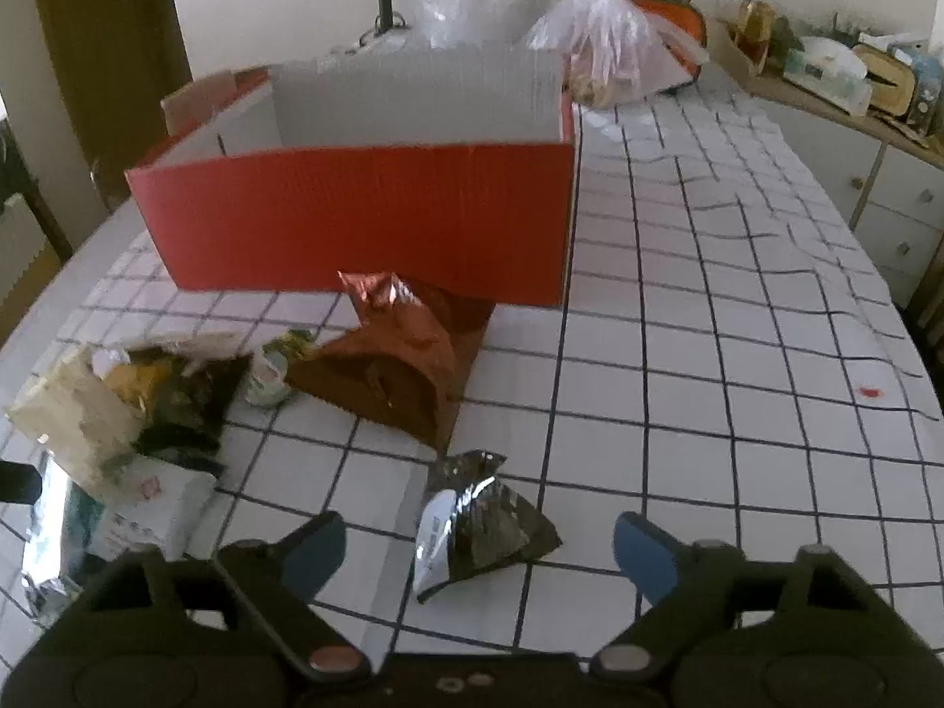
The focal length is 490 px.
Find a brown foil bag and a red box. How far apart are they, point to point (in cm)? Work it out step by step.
Brown foil bag: at (399, 369), depth ≈ 21.0 cm
Red box: at (424, 164), depth ≈ 21.2 cm
Offset across the image ≈ 9.9 cm
Depth offset = 21.2 − 21.0 = 0.2 cm
Total distance = √(offset across the image² + depth offset²) = √(9.9² + 0.2²) = 9.9 cm
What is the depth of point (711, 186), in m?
0.366
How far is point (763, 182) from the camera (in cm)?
40.3
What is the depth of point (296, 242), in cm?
26.5
